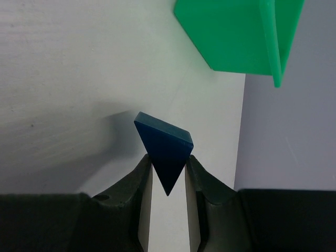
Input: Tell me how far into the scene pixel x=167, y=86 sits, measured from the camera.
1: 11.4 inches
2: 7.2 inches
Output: 2
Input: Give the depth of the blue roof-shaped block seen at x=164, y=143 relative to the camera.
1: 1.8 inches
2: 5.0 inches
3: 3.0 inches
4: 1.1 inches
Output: 2
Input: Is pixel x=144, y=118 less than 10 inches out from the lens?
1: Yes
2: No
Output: 1
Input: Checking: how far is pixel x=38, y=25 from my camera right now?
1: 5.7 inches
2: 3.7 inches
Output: 2
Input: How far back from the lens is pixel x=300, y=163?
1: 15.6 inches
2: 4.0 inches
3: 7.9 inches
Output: 1
